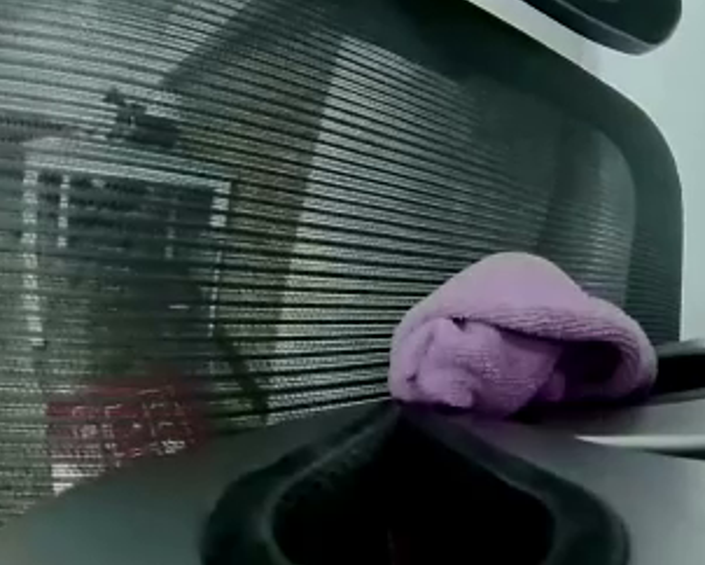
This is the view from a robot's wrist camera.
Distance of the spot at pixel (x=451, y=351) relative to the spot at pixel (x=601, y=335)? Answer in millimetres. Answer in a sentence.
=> In the real scene, the spot at pixel (x=601, y=335) and the spot at pixel (x=451, y=351) are separated by 49 mm, point to point.
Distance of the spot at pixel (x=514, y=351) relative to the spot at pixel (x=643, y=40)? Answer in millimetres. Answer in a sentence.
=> In the real scene, the spot at pixel (x=643, y=40) and the spot at pixel (x=514, y=351) are separated by 250 mm, point to point.
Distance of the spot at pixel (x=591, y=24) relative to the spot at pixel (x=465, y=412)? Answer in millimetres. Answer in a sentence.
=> In the real scene, the spot at pixel (x=465, y=412) and the spot at pixel (x=591, y=24) are separated by 242 mm, point to point.
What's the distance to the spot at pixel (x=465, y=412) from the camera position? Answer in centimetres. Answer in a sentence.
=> The spot at pixel (x=465, y=412) is at a depth of 10.4 cm.
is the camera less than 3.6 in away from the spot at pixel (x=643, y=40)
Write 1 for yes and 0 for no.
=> 0
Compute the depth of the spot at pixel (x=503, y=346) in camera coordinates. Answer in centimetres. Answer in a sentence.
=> The range from the camera to the spot at pixel (x=503, y=346) is 10.3 cm.
